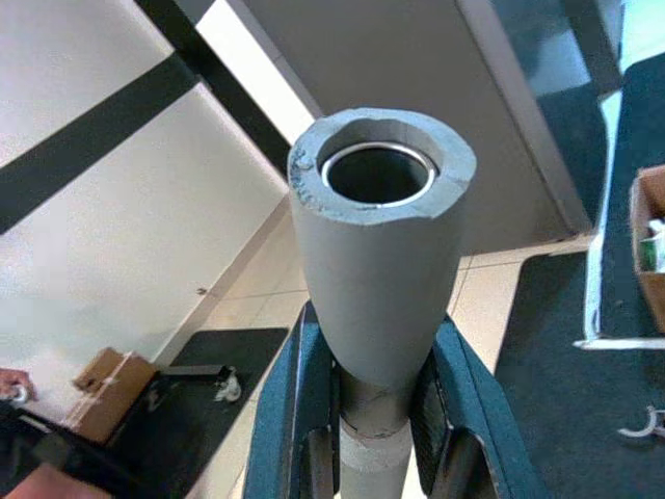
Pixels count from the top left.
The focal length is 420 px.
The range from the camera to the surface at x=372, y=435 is 9.1 cm.
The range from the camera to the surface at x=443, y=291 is 6.3 cm.
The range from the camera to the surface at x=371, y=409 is 8.2 cm.
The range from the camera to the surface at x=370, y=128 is 6.9 cm.
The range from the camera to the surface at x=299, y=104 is 116.9 cm.
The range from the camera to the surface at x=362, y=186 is 7.1 cm.
